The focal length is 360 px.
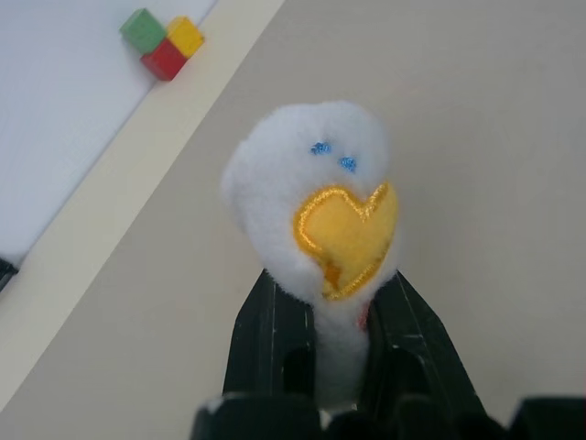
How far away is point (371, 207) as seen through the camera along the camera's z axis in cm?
6.6

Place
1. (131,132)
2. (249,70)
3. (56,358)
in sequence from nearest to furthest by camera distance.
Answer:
(56,358) < (249,70) < (131,132)

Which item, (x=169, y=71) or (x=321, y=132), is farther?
(x=169, y=71)

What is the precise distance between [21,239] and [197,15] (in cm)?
44.7

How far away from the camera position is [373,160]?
7.3 centimetres

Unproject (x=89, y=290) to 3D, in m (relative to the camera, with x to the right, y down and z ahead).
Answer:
(-0.213, 0.071, 0.375)

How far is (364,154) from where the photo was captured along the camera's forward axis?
2.85 inches

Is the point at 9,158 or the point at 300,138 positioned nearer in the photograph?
the point at 300,138

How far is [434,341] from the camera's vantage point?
6.3cm

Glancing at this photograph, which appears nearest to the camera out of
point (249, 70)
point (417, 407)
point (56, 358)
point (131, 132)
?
point (417, 407)

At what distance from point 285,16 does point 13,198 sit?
0.436 m

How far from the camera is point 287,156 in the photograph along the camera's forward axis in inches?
2.68

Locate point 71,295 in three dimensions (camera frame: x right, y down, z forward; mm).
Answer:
(-241, 79, 389)

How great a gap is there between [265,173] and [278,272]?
0.019 metres

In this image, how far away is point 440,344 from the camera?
6.3 cm

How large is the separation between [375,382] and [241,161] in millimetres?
48

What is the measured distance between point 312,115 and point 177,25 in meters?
0.573

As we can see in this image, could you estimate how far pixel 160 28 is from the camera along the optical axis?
0.527 m

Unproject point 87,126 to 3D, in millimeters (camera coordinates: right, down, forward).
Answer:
(-306, -143, 531)

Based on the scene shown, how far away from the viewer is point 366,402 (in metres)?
0.068

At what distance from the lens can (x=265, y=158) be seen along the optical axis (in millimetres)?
70

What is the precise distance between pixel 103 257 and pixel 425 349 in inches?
15.90

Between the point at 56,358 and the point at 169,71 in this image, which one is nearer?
the point at 56,358
